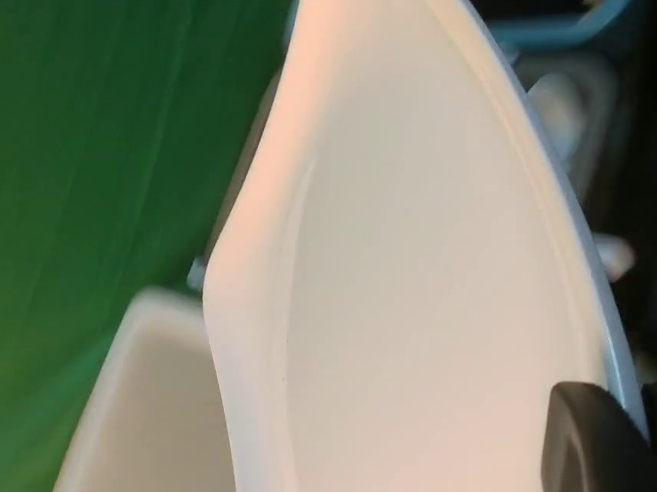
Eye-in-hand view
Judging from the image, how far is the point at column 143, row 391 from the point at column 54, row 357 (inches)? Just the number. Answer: 2.7
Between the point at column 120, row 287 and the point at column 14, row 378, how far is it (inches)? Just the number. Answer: 3.8
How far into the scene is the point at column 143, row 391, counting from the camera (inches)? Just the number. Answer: 20.3
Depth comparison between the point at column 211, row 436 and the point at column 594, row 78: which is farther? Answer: point at column 211, row 436
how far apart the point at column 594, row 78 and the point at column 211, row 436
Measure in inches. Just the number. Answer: 15.3
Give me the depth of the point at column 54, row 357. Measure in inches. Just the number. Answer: 20.1
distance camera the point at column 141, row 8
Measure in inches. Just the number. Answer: 20.2
